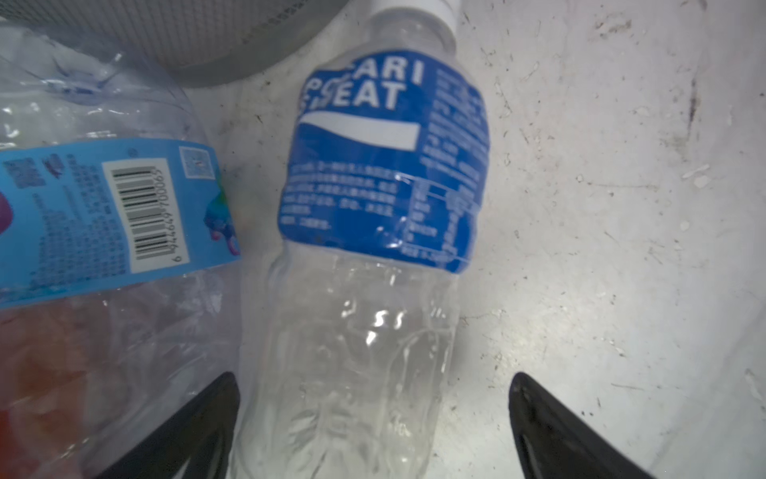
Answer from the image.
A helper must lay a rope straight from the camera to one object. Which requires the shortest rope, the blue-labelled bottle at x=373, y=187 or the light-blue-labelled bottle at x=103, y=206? the blue-labelled bottle
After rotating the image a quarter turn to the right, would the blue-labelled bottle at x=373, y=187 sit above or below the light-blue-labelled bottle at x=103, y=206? below
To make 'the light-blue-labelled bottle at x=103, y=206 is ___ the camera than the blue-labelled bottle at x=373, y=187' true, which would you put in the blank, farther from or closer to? farther from
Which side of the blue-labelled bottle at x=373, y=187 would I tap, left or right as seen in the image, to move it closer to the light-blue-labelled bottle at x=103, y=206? right
